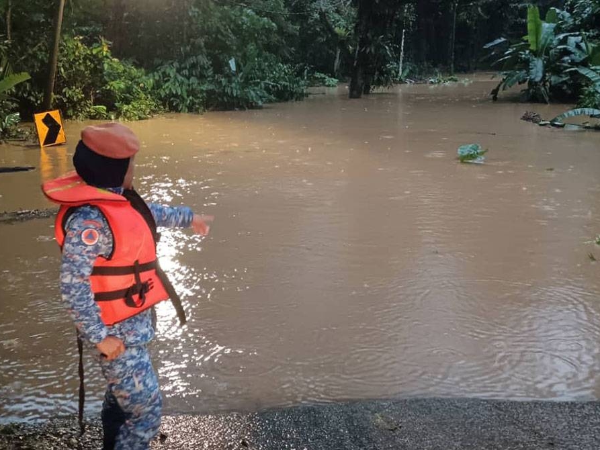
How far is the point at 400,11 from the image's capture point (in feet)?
77.1

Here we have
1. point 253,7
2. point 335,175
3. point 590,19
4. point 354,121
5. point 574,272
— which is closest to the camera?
point 574,272

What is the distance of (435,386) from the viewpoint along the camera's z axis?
10.8 feet

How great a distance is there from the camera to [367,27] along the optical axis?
20269mm

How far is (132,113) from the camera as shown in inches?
619

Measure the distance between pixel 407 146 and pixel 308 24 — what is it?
21.4 m

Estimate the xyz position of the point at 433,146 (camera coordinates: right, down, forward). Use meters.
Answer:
(2.27, -1.33, 10.97)

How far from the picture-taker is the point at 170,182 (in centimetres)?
815

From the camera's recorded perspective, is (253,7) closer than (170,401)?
No

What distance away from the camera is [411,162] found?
9.50 meters

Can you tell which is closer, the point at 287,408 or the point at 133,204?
the point at 133,204

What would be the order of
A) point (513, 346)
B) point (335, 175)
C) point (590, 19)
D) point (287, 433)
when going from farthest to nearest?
point (590, 19), point (335, 175), point (513, 346), point (287, 433)

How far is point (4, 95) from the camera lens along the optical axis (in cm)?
1144

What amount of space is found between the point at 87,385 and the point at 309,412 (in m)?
1.15

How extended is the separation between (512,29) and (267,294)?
41376 millimetres

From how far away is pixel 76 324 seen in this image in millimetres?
2119

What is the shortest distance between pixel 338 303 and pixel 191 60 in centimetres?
1569

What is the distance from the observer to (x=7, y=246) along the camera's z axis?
18.0ft

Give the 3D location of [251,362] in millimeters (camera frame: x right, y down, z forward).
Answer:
(-266, 755, 3530)

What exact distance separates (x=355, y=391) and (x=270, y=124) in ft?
39.1

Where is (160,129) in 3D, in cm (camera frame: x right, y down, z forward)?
(-302, -205, 1382)

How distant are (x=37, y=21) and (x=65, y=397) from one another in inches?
506

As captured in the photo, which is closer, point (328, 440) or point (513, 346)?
point (328, 440)
